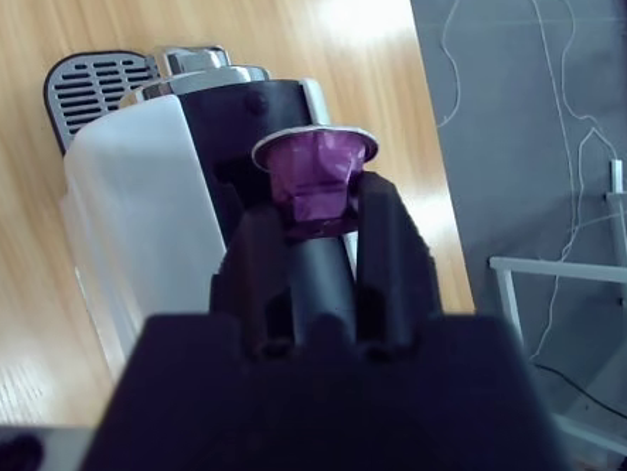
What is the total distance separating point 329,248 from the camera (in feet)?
0.525

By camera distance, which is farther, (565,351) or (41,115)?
(565,351)

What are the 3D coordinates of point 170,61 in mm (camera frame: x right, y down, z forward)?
(-57, -70, 167)

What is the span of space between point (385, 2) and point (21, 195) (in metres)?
0.421

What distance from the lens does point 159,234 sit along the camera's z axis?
14.4cm

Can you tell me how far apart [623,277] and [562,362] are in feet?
3.424

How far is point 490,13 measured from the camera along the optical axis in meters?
1.847

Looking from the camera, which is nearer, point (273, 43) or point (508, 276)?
point (273, 43)

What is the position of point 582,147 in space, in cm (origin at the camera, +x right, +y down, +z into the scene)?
(154.5, -50.4, 235.2)

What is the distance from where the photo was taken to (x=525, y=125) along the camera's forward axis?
2029mm

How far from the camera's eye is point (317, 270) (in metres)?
0.157

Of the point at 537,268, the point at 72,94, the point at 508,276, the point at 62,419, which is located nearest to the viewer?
the point at 72,94

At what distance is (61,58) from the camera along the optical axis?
11.77 inches

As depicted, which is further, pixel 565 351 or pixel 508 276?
pixel 565 351

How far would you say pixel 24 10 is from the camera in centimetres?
28.6

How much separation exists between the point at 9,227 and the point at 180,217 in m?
0.215

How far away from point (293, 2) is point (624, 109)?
3.105 m

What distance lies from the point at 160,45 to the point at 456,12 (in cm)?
174.4

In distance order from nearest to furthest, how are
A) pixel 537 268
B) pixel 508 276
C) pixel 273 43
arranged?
pixel 273 43 → pixel 537 268 → pixel 508 276

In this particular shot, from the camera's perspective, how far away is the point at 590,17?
93.78 inches

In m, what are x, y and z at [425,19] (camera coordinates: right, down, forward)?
(0.441, -0.856, 1.611)

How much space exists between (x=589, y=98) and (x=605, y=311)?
1262 millimetres

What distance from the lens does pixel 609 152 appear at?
254.4 centimetres
